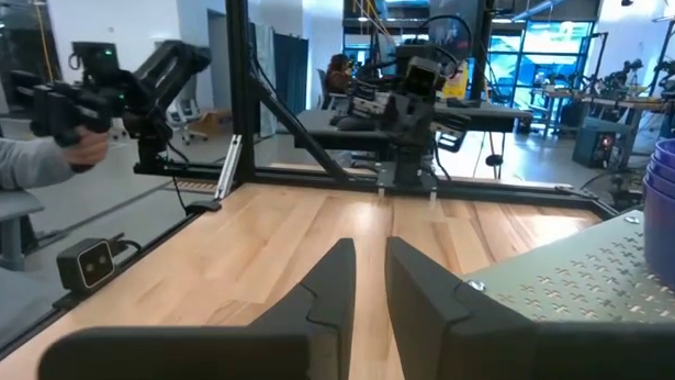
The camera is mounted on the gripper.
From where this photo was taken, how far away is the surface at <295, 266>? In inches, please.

Measured from the camera, the surface at <295, 266> is 18.6 in away.

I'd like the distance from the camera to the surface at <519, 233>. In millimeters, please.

The estimated depth of the surface at <519, 233> from the camera is 591 mm.

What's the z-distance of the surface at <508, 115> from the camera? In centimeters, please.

The range from the camera to the surface at <508, 115> is 111.7 cm.

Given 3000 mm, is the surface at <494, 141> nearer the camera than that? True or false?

true

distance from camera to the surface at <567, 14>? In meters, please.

The range from the camera to the surface at <567, 14> is 4.626 m.

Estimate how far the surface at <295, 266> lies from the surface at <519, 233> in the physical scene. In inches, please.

The straight-line distance between the surface at <519, 233> and the surface at <295, 266> is 14.9 in.

